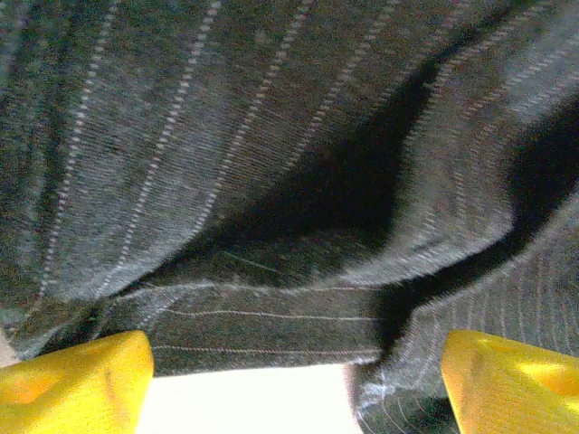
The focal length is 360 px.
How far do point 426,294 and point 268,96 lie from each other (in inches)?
3.59

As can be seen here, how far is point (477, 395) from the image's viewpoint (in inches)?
3.07

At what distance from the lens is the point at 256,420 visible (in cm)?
13.6

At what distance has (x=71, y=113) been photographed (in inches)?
2.34

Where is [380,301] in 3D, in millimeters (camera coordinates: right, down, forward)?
(33, 31, 131)

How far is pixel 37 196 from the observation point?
6.4 centimetres

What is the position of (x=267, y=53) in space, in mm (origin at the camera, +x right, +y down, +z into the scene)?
(-4, -29, 64)

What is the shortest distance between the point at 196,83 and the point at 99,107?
17 millimetres

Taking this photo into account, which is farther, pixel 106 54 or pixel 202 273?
pixel 202 273

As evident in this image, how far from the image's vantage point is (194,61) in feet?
0.202

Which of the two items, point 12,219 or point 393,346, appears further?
point 393,346

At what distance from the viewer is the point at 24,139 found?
0.201 ft

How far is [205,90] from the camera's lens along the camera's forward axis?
0.211ft

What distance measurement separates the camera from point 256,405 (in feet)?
0.437

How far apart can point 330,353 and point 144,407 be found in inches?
2.48

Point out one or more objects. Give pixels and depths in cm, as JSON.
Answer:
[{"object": "striped cloth", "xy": [271, 181], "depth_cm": 7.8}]

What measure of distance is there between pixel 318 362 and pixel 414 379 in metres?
0.049

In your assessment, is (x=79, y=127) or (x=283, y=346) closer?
(x=79, y=127)
